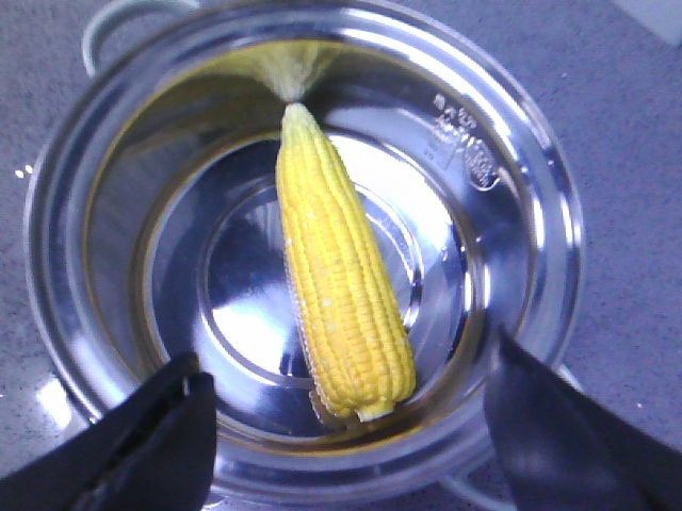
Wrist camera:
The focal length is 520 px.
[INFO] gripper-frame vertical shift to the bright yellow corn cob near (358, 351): down: 6.4 centimetres
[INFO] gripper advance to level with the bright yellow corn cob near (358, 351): 11.6 centimetres
